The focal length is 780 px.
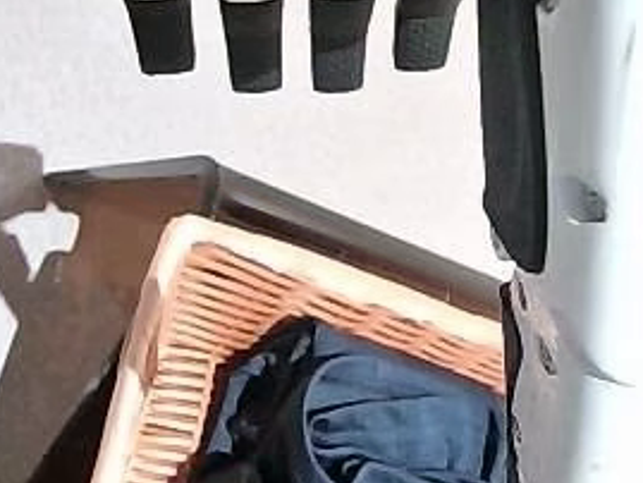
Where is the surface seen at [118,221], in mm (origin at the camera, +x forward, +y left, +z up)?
(606, 161, 16)

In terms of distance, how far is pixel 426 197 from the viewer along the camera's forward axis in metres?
0.80

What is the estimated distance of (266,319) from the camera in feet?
1.06

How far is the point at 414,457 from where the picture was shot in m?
0.30

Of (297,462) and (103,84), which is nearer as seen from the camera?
(297,462)

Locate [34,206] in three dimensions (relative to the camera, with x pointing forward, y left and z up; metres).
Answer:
(0.575, 0.216, 0.026)

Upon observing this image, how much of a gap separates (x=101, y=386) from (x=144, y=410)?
0.03 m

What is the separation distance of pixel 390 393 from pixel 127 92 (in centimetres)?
41.4

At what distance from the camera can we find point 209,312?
0.31 m

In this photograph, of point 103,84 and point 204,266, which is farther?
point 103,84

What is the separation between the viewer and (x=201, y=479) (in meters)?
0.30

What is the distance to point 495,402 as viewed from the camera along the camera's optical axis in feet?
1.10

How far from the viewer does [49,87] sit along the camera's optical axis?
1.935 ft

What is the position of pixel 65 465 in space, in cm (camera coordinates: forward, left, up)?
(34.7, 11.1, -9.6)

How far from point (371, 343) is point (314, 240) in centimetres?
5.4

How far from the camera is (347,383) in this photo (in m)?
0.29

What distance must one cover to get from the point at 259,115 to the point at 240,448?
44.2 cm

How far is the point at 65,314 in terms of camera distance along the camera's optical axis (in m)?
0.58

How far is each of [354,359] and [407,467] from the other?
0.148 feet

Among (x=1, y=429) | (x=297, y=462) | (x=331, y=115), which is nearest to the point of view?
(x=297, y=462)

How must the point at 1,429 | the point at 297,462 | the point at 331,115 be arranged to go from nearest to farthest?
the point at 297,462
the point at 1,429
the point at 331,115
